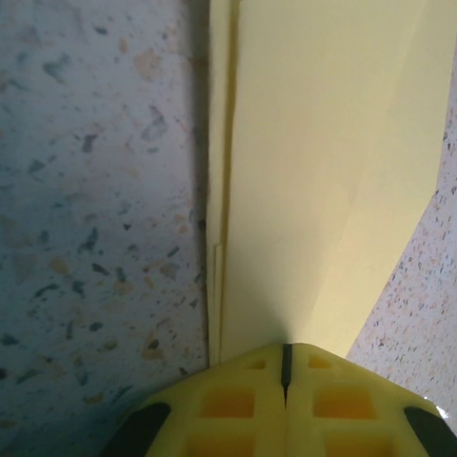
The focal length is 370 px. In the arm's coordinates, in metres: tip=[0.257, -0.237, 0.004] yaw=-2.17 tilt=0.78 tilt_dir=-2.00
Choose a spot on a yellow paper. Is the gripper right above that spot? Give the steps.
Yellow paper: pixel (341, 85)
Where the gripper would land: (280, 360)
Error right in the picture ~ 0.017 m
Error up in the picture ~ 0.065 m
Picture right, in the arm's axes = (cos(yaw), sin(yaw)) = (cos(-2.17), sin(-2.17)) = (-0.564, -0.826)
Picture up, in the arm's axes = (-sin(yaw), cos(yaw)) = (0.826, -0.564)
Move = error right * picture right + error up * picture up = 0.017 * (-0.564, -0.826) + 0.065 * (0.826, -0.564) = (0.044, -0.051) m
Goal = tip + move = (0.257, -0.237) + (0.044, -0.051) = (0.301, -0.288) m
Distance to move = sqrt(0.044**2 + (-0.051)**2) = 0.067 m
Lined up (within 0.02 m)? 0.067 >= 0.02, so no
